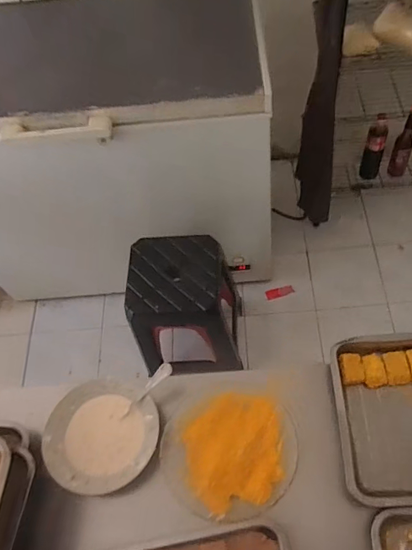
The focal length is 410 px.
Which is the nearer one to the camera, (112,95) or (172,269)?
(172,269)

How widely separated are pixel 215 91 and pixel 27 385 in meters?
1.421

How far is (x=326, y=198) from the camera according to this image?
5.471 feet

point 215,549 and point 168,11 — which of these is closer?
point 215,549

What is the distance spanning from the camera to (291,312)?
1.714 m

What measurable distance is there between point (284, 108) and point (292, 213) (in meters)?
0.422

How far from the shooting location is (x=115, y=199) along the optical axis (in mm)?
1696

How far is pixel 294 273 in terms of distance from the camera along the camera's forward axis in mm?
1801

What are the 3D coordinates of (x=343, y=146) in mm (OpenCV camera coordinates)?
(566, -510, 1736)

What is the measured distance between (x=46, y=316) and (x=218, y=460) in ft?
4.673

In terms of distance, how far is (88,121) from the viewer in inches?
46.56

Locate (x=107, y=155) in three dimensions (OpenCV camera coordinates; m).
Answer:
(-0.332, -0.400, 1.571)

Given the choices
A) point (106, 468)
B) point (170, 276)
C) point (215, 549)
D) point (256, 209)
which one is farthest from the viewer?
point (256, 209)

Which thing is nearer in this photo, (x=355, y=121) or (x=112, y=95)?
(x=355, y=121)

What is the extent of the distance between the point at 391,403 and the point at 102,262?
4.676 ft

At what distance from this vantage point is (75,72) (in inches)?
70.90

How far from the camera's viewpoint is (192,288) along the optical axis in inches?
48.49

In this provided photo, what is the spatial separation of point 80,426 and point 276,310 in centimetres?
113.5

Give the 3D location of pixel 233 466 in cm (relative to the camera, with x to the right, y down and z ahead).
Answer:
(4.4, 31.4, 63.4)

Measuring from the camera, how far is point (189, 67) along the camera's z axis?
1.785 meters

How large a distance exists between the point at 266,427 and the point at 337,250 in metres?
1.331

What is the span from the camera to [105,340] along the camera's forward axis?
1.773m

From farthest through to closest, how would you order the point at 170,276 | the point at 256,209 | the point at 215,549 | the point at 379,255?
the point at 379,255 > the point at 256,209 > the point at 170,276 > the point at 215,549
